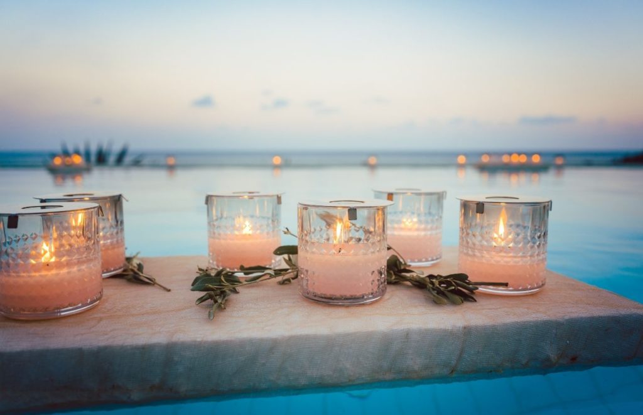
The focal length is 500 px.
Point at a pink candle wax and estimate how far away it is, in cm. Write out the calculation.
Position in the image: (343, 269)
Opposite edges: (299, 266), (384, 272)
Span in pixels = √((384 − 299)² + (272 − 266)²) = 85 px
Physical span ≈ 7.7 cm
Distance from the camera = focal length × physical span ÷ span in pixels = 500 × 7.7 ÷ 85 = 45.3 cm
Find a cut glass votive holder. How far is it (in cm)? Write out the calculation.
Position in the image: (342, 250)
Opposite edges: (342, 199), (343, 304)
Span in pixels = √((343 − 342)² + (304 − 199)²) = 105 px
Physical span ≈ 9.4 cm
Distance from the camera = focal length × physical span ÷ span in pixels = 500 × 9.4 ÷ 105 = 44.8 cm
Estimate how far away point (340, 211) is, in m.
0.433
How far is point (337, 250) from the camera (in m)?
0.444
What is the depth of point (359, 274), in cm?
44.8
